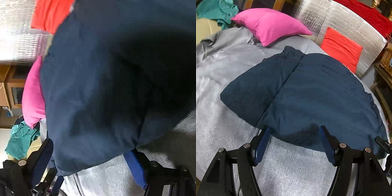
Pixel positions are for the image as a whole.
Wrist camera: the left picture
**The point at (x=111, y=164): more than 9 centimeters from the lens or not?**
yes

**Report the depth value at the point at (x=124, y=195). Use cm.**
10.6 centimeters

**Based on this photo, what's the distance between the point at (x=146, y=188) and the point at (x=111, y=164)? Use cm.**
9.6 centimeters

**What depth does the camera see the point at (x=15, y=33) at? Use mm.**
633 millimeters

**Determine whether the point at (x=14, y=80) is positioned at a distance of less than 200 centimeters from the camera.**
yes

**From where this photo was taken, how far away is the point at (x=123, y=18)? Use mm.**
86 millimeters

